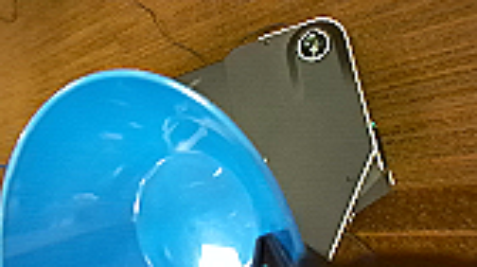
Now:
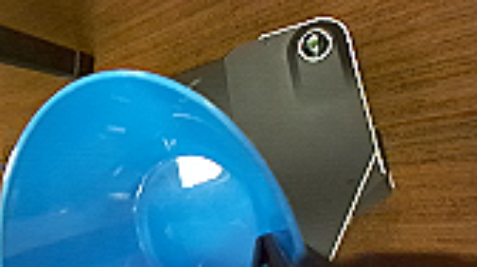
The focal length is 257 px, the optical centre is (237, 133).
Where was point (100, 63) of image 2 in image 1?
hidden
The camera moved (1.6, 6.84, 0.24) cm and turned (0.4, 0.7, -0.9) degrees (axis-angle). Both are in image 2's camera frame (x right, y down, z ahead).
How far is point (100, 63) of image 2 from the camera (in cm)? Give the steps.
In image 1: hidden, so can't triangulate
Estimated depth ≈ 94.2 cm
